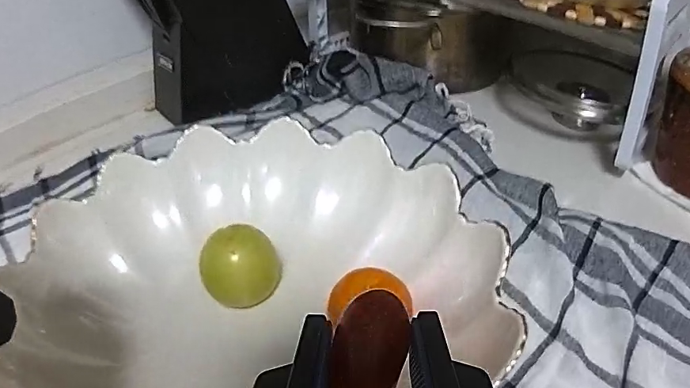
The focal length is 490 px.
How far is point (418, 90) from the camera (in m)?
0.490
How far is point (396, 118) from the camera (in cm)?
46.5
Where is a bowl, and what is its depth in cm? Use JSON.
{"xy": [123, 353], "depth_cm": 25.3}
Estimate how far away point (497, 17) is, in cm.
49.3
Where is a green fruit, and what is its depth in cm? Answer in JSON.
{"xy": [241, 268], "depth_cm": 26.5}
